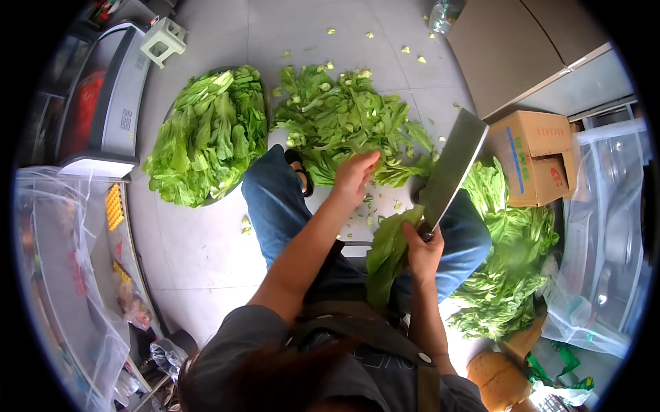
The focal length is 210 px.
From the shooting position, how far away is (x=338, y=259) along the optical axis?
0.520m

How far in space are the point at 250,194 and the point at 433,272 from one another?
417 millimetres

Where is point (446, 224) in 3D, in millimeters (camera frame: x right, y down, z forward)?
(333, 36, 574)

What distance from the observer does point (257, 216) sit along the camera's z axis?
0.470m

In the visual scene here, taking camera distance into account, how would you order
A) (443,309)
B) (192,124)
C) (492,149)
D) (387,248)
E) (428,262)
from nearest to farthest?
(428,262), (387,248), (192,124), (492,149), (443,309)

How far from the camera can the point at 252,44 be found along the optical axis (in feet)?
2.828

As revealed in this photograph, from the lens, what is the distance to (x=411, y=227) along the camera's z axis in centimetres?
34.8

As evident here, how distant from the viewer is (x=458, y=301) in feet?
2.739

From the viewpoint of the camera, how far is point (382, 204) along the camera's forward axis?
0.886 metres

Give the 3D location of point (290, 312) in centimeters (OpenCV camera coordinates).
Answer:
(-6.9, 15.3, 29.0)

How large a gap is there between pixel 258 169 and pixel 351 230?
0.534 metres

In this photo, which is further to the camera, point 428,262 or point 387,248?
point 387,248

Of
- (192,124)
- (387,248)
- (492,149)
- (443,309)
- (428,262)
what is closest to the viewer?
(428,262)

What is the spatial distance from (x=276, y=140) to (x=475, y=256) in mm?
903

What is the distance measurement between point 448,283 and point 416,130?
69.0 cm

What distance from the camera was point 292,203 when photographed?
0.481 m

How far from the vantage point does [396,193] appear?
0.880 m

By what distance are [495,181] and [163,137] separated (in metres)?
1.329

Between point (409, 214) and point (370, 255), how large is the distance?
10.3cm

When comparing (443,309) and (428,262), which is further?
(443,309)

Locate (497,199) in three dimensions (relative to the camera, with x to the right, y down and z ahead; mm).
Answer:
(723, -59, 738)

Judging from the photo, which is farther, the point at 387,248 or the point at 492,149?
the point at 492,149

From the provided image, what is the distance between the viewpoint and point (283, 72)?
86.7cm
